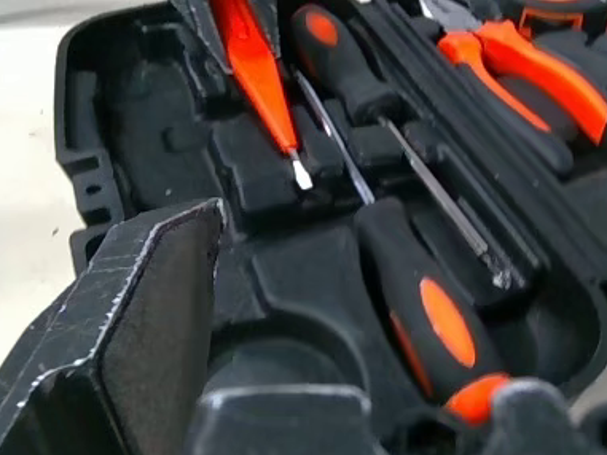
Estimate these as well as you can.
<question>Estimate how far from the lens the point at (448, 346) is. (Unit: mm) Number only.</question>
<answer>175</answer>
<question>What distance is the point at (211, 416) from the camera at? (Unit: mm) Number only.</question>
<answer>50</answer>
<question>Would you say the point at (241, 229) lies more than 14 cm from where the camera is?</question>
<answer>yep</answer>
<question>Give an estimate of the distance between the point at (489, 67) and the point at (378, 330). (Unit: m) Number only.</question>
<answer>0.157</answer>
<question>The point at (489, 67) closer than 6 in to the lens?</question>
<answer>nope</answer>
